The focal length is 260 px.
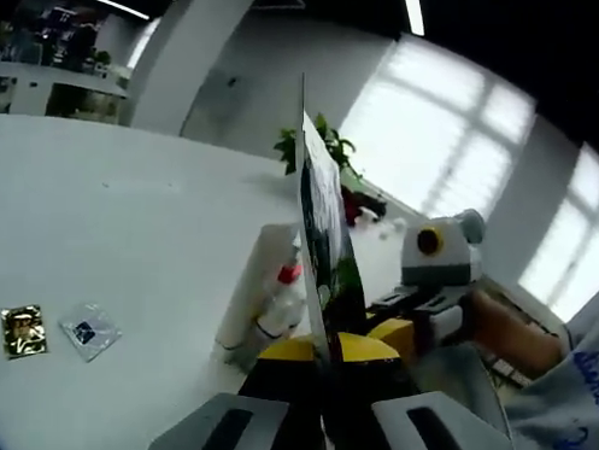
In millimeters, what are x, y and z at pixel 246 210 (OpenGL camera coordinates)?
(-151, 41, -719)

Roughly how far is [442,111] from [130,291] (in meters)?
2.702

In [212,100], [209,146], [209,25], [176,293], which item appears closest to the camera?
[176,293]

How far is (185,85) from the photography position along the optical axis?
2279 mm

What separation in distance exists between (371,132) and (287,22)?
74.83 inches

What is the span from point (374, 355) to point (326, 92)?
2.793 m

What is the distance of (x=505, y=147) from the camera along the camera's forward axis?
1.820 metres

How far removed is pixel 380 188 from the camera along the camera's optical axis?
94.14 inches

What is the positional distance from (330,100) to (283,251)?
2.604 metres

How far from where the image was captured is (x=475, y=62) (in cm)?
181.4

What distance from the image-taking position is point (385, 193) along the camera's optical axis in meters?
2.370

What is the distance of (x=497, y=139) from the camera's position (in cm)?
185.0

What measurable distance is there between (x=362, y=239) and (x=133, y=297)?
0.910 meters

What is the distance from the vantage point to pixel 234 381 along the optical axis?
0.242m

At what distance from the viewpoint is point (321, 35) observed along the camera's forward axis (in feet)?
7.852

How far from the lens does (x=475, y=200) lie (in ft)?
6.618

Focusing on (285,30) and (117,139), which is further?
(285,30)

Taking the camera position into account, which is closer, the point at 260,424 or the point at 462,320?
the point at 260,424

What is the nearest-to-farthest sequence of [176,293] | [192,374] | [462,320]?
1. [462,320]
2. [192,374]
3. [176,293]

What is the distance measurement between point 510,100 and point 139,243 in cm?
305.6

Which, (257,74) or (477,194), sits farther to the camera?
(257,74)

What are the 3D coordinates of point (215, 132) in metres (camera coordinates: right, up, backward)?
(-1.081, 1.160, -2.958)

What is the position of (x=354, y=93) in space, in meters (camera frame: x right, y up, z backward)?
(0.551, 1.364, -2.357)
